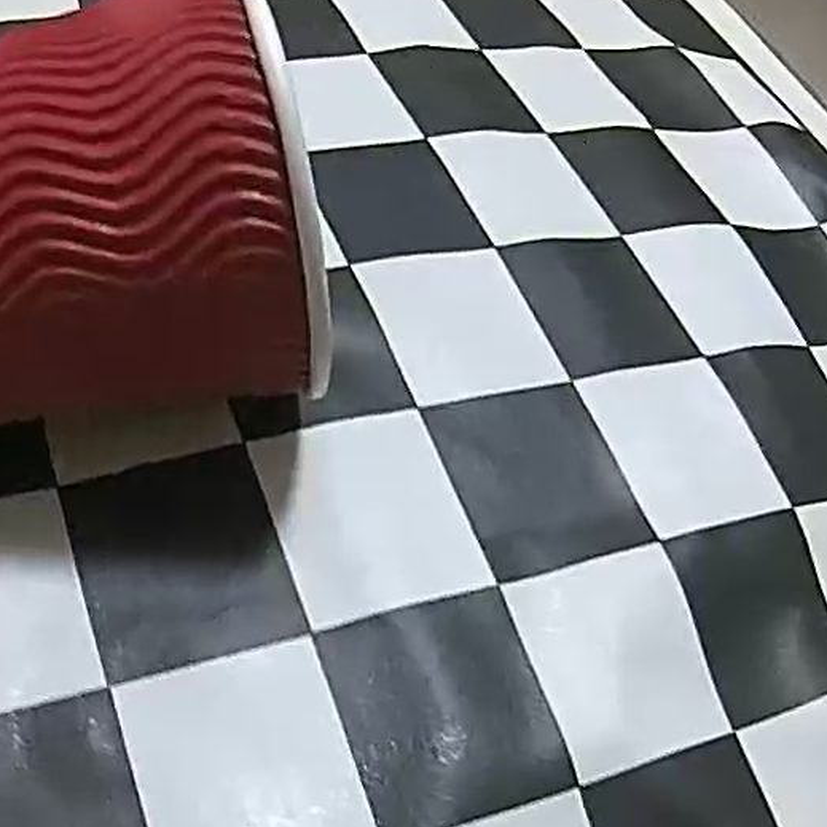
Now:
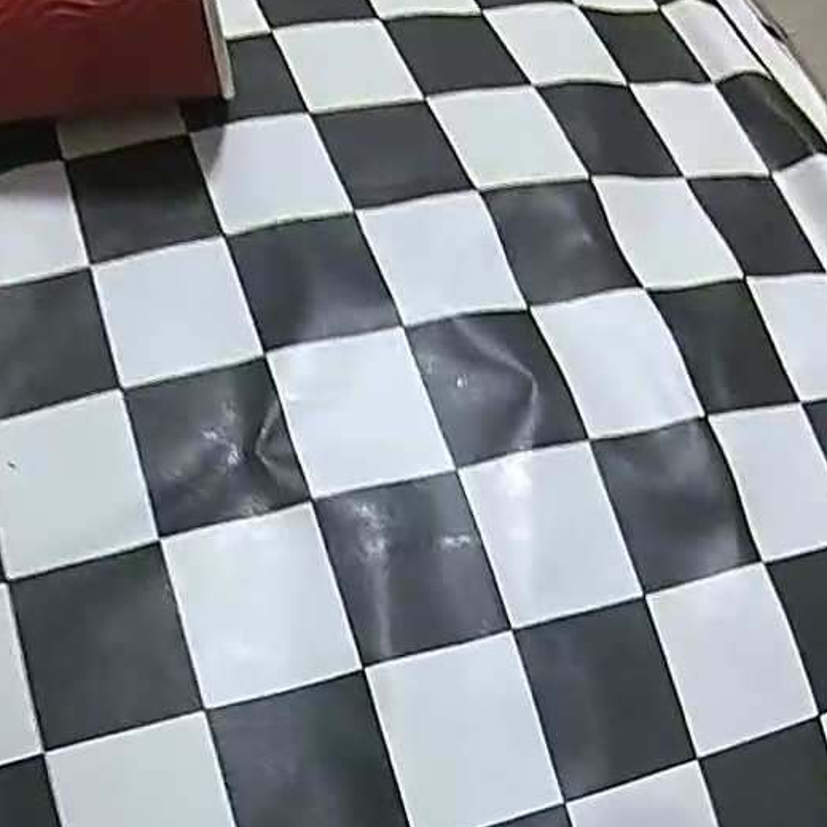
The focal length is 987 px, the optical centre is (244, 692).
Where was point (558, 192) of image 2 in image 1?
[755, 532]
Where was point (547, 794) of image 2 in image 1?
out of view
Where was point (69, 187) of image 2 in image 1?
[68, 538]
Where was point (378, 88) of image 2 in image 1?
[508, 365]
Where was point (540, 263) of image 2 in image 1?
[745, 656]
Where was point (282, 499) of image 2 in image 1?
out of view
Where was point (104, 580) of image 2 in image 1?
out of view
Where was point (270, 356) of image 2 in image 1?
out of view
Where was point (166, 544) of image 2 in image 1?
out of view
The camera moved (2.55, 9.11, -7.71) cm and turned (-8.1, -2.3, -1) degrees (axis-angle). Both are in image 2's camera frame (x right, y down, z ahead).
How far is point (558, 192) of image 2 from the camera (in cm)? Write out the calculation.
Same point in image 1: (755, 532)
Lens distortion: too large to triangulate
Depth ~ 25.9 cm
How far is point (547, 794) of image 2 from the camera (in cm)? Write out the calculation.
Same point in image 1: out of view, so can't triangulate
Depth ~ 22.3 cm
